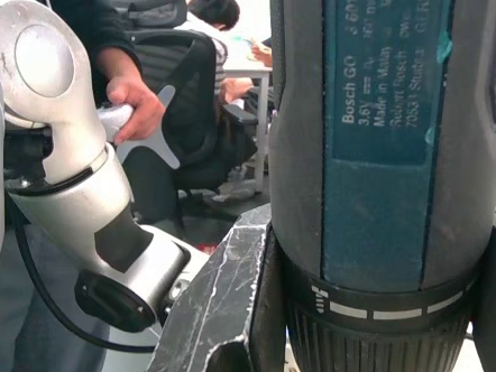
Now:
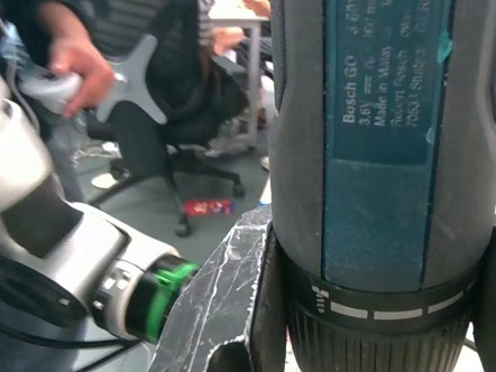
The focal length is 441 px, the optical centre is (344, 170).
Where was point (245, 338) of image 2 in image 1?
on the gripper
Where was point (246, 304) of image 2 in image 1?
on the gripper
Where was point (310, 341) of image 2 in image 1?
on the gripper
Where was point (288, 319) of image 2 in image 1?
on the gripper
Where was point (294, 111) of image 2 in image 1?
on the gripper
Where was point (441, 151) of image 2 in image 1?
on the gripper
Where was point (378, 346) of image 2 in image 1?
on the gripper
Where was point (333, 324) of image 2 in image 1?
on the gripper
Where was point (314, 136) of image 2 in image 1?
on the gripper
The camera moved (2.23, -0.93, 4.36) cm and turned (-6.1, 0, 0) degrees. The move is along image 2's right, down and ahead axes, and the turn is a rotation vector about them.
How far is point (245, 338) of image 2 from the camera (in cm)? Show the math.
In image 1: it moves with the camera, so can't triangulate
Depth by eye: about 5.7 cm
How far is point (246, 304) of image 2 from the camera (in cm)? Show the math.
In image 1: it moves with the camera, so can't triangulate
Depth by eye: about 6.0 cm
